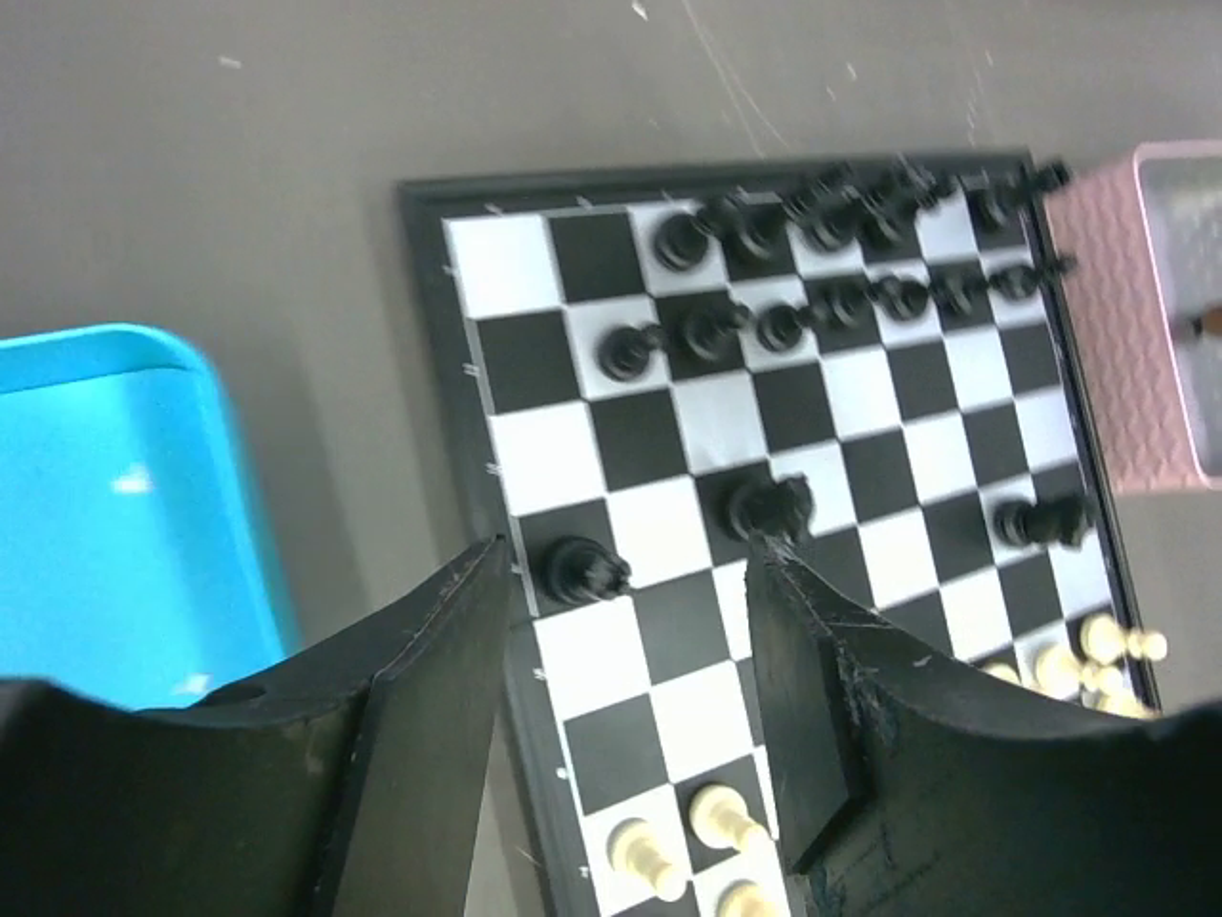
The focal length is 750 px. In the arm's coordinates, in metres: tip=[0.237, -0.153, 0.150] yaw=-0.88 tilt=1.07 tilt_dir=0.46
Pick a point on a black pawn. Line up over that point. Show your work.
Black pawn: pixel (583, 574)
Where the gripper would land: (488, 564)
Offset right in the picture ≈ 0.024 m
Offset up in the picture ≈ -0.003 m
Picture right, in the arm's axes = (cos(yaw), sin(yaw)) = (cos(-0.88), sin(-0.88)) = (0.637, -0.771)
Picture up, in the arm's axes = (-sin(yaw), cos(yaw)) = (0.771, 0.637)
Move = offset right · picture right + offset up · picture up = 0.024 · (0.637, -0.771) + (-0.003) · (0.771, 0.637) = (0.013, -0.020) m
Target = tip + move = (0.237, -0.153) + (0.013, -0.020) = (0.250, -0.173) m
Length of the move = √(0.013² + (-0.020)²) = 0.024 m
Lined up already (within 0.02 m)? 0.024 ≥ 0.02, so no
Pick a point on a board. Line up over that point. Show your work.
Board: pixel (927, 421)
Where the gripper would land: (488, 564)
Offset right in the picture ≈ 0.190 m
Offset up in the picture ≈ 0.063 m
Picture right, in the arm's axes = (cos(yaw), sin(yaw)) = (cos(-0.88), sin(-0.88)) = (0.637, -0.771)
Picture up, in the arm's axes = (-sin(yaw), cos(yaw)) = (0.771, 0.637)
Move = offset right · picture right + offset up · picture up = 0.190 · (0.637, -0.771) + 0.063 · (0.771, 0.637) = (0.170, -0.106) m
Target = tip + move = (0.237, -0.153) + (0.170, -0.106) = (0.407, -0.259) m
Length of the move = √(0.170² + (-0.106)²) = 0.200 m
Lined up already (within 0.02 m)? 0.200 ≥ 0.02, so no
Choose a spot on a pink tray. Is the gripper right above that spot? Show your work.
Pink tray: pixel (1138, 220)
Where the gripper would land: (488, 564)
Offset right in the picture ≈ 0.304 m
Offset up in the picture ≈ 0.167 m
Picture right, in the arm's axes = (cos(yaw), sin(yaw)) = (cos(-0.88), sin(-0.88)) = (0.637, -0.771)
Picture up, in the arm's axes = (-sin(yaw), cos(yaw)) = (0.771, 0.637)
Move = offset right · picture right + offset up · picture up = 0.304 · (0.637, -0.771) + 0.167 · (0.771, 0.637) = (0.322, -0.128) m
Target = tip + move = (0.237, -0.153) + (0.322, -0.128) = (0.559, -0.281) m
Length of the move = √(0.322² + (-0.128)²) = 0.347 m
Lined up (within 0.02 m)? 0.347 ≥ 0.02, so no
